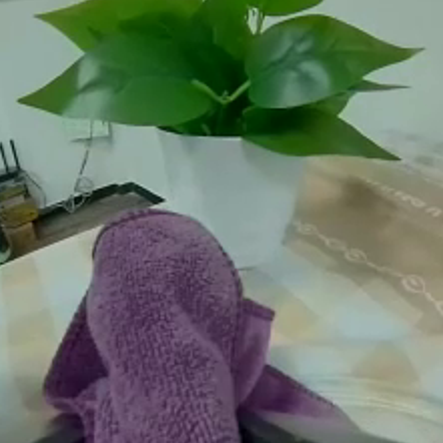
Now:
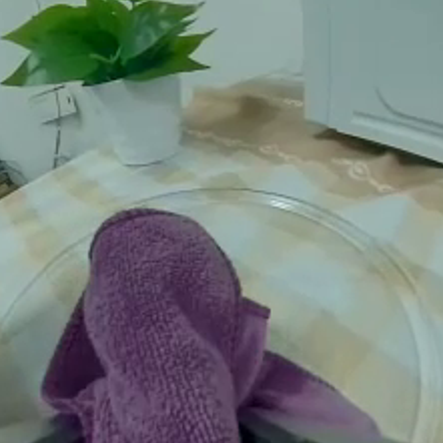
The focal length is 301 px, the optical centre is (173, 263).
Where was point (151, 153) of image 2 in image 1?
[243, 255]
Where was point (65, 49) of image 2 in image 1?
[147, 60]
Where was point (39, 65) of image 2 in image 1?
[97, 79]
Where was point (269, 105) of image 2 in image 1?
[381, 196]
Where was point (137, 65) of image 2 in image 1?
[265, 119]
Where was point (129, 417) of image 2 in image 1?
on the gripper
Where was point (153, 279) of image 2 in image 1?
moved
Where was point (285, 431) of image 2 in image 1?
on the gripper
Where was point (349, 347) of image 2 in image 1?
out of view
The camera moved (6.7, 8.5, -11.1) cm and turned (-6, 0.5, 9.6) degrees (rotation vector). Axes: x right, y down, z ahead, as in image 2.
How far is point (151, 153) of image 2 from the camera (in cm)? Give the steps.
Same point in image 1: (243, 255)
Lens distortion: small
Corrected for the turn = (243, 255) rotated by (6, -0.5, -9.6) degrees = (236, 212)
Disparity in x = 236 - 151 = 85 px
Pixels from centre = 236 - 173 = 63 px
Depth = (focal length * move right - pixels from centre * move ahead) / disparity = (301 * 6.7 - 63 * (-11.1)) / 85 = (2016.7 - (-699.3)) / 85 = 2716 / 85 = 32.0 cm
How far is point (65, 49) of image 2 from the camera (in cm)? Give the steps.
Same point in image 1: (147, 60)
Lens distortion: too large to triangulate
Depth by eye ≈ 22.9 cm
